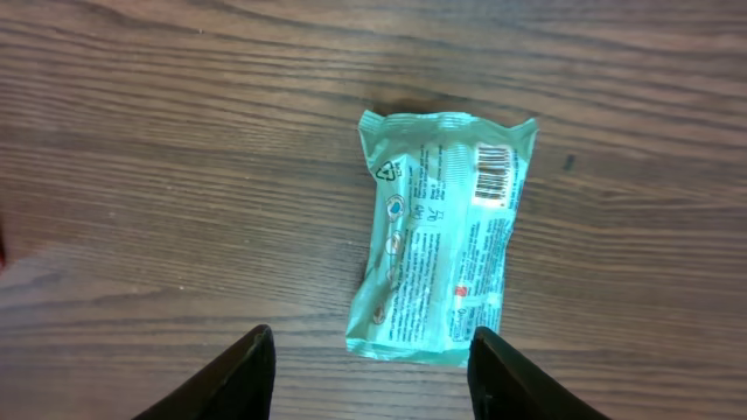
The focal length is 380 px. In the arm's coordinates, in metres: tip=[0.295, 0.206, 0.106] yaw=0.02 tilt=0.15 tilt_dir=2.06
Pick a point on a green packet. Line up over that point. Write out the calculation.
Green packet: at (447, 159)
Where the gripper would land: (385, 211)
Error right in the image ≈ 0.024 m
Error up in the image ≈ 0.038 m
Image right, in the arm's axes = (cos(yaw), sin(yaw)) = (cos(0.02), sin(0.02)) = (1.000, 0.020)
Image up, in the arm's axes = (-sin(yaw), cos(yaw)) = (-0.020, 1.000)
Move = error right × image right + error up × image up = 0.024 × (1.000, 0.020) + 0.038 × (-0.020, 1.000) = (0.023, 0.038) m
Goal = tip + move = (0.295, 0.206) + (0.023, 0.038) = (0.318, 0.244) m
Length of the move = √(0.023² + 0.038²) = 0.044 m
Lined up to begin with (within 0.02 m)? 0.044 ≥ 0.02, so no
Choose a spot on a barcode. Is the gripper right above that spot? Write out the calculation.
Barcode: at (494, 155)
Where the gripper would land: (385, 211)
Error right in the image ≈ 0.041 m
Error up in the image ≈ 0.039 m
Image right, in the arm's axes = (cos(yaw), sin(yaw)) = (cos(0.02), sin(0.02)) = (1.000, 0.020)
Image up, in the arm's axes = (-sin(yaw), cos(yaw)) = (-0.020, 1.000)
Move = error right × image right + error up × image up = 0.041 × (1.000, 0.020) + 0.039 × (-0.020, 1.000) = (0.040, 0.040) m
Goal = tip + move = (0.295, 0.206) + (0.040, 0.040) = (0.335, 0.246) m
Length of the move = √(0.040² + 0.040²) = 0.057 m
Lined up (within 0.02 m)? 0.057 ≥ 0.02, so no
